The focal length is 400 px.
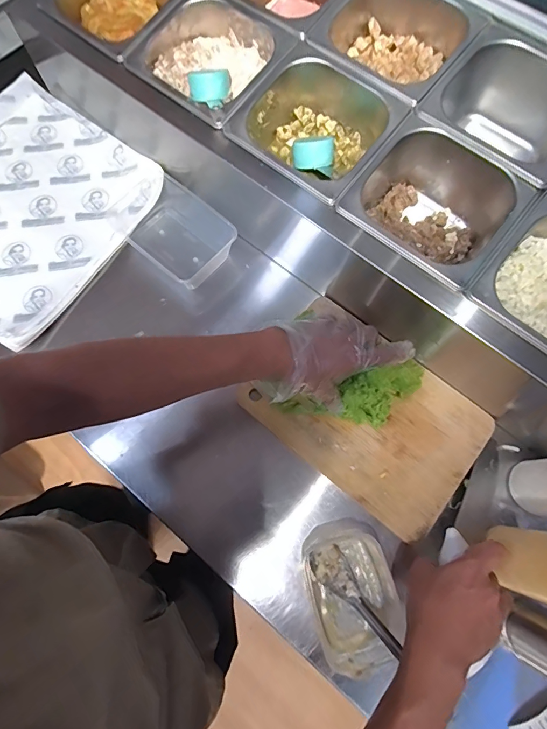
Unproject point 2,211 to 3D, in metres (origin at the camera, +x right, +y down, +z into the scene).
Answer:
(-0.424, -0.238, 0.620)

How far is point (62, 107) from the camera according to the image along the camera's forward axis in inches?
26.91

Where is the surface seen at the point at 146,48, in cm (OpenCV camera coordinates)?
(-17.1, -42.5, 53.2)

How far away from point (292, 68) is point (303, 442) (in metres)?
0.474

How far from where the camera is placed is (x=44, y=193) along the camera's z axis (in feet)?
2.087

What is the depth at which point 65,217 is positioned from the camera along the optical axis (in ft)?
2.029

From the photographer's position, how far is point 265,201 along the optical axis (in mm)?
613

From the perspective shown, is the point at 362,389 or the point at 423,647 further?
the point at 362,389

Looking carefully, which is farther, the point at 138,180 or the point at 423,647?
the point at 138,180

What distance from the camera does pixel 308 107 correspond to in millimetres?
558

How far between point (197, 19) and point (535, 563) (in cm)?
78.9

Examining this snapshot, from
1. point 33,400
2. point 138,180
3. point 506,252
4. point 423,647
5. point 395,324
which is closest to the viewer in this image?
point 33,400

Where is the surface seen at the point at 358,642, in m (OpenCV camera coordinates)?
(0.098, 0.322, 0.459)

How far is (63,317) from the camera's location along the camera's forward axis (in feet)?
1.897

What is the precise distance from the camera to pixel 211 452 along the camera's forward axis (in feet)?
2.244

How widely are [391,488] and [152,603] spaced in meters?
0.308

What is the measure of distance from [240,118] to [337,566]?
0.563 m

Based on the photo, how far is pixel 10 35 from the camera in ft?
2.424

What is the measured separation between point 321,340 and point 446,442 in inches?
9.60

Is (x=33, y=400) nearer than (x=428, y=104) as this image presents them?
Yes

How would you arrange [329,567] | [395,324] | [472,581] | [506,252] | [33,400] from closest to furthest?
[33,400] → [472,581] → [506,252] → [329,567] → [395,324]

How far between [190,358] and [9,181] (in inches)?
21.15

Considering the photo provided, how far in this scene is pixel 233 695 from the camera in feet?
3.880
